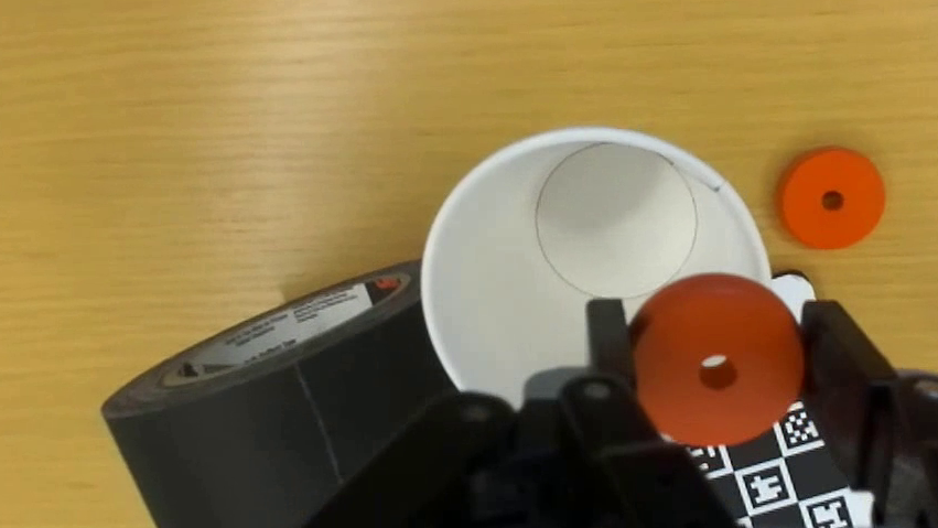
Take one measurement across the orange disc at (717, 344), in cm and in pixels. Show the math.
True size ≈ 3.5 cm
Edge pixels: (710, 275), (728, 445)
Apparent size = √((728 - 710)² + (445 - 275)²) = 171 px
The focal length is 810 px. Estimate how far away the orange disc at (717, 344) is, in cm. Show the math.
Distance from the camera = focal length · true size / apparent size = 810 · 3.5 / 171 = 16.6 cm
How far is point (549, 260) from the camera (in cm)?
30.8
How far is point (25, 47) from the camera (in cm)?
32.0
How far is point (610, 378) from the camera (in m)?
0.129
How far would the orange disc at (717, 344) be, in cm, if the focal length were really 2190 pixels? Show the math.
Distance from the camera = focal length · true size / apparent size = 2190 · 3.5 / 171 = 44.8 cm
